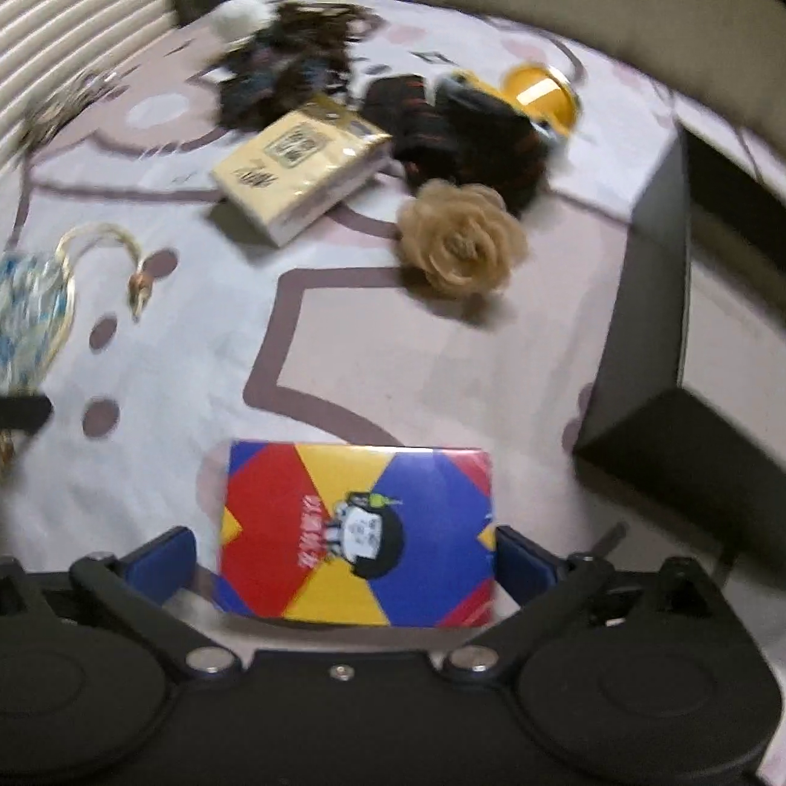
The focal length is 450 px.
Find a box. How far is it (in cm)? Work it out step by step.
Pixel: (331, 533)
Edges: (222, 529), (493, 540)
Apparent size = sqrt((493 - 222)^2 + (540 - 529)^2) = 271 px
Physical size ≈ 7.5 cm
Distance from the camera = focal length * physical size / apparent size = 450 * 7.5 / 271 = 12.5 cm
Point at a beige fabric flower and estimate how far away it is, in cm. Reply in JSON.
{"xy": [462, 236], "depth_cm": 16.4}
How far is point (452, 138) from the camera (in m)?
0.175
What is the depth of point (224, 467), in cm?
16.8
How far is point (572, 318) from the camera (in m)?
0.182
